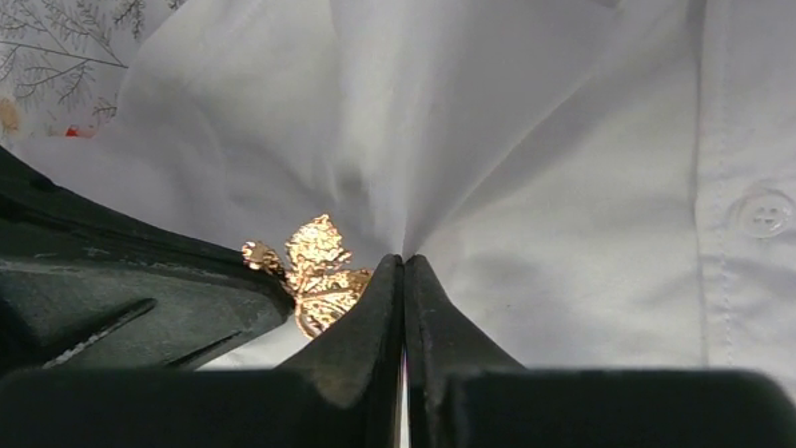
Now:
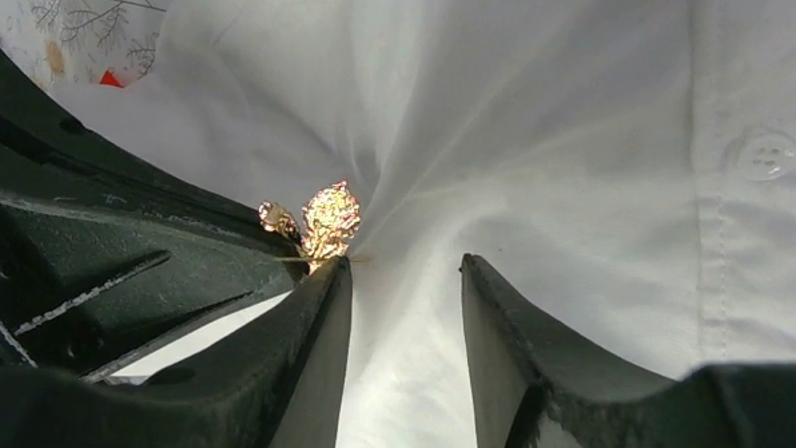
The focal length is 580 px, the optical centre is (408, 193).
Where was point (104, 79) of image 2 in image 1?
[67, 134]
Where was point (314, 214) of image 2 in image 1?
moved
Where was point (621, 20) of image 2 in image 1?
[624, 90]
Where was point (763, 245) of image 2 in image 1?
[765, 297]
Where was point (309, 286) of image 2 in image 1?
on the gripper
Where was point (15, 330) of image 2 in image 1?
hidden
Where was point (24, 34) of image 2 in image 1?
out of view
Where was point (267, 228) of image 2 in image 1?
moved
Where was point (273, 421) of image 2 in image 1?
on the gripper
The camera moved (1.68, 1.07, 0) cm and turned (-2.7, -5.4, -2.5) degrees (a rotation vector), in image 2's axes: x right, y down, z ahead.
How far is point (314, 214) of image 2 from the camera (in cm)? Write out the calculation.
In image 1: it moved, so can't triangulate
Estimated depth ~ 15.6 cm
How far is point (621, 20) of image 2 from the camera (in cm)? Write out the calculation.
In image 1: (624, 90)
Lens distortion: small
Corrected for the turn = (624, 90) rotated by (2.7, 5.4, 2.5) degrees = (696, 68)
Parallax in x = 696 - 621 = 75 px
Pixels from centre = 696 - 408 = 288 px
Depth = (focal length * move right - pixels from centre * move ahead) / parallax = (580 * 1.68 - 288 * 0) / 75 = (974.4 - 0) / 75 = 974.4 / 75 = 13.0 cm
